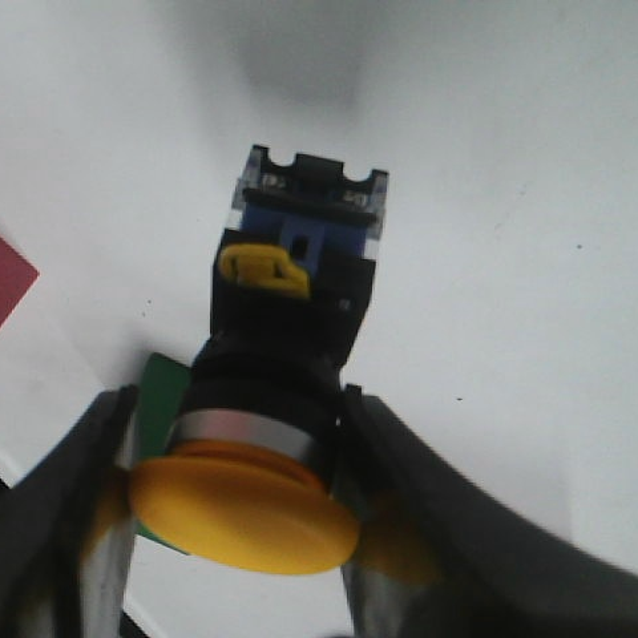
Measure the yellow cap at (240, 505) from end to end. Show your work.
True size ~ 3.5 cm
Opposite edges: (132, 476), (357, 537)
Size in the image = sqrt((357 - 132)**2 + (537 - 476)**2) = 233 px
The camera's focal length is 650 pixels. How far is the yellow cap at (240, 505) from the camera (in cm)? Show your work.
Depth = focal length * true size / size in the image = 650 * 3.5 / 233 = 9.8 cm
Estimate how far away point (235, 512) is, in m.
0.093
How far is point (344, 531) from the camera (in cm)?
9.5
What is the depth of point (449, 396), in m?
0.239
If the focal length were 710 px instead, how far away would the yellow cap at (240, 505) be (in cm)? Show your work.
Depth = focal length * true size / size in the image = 710 * 3.5 / 233 = 10.7 cm
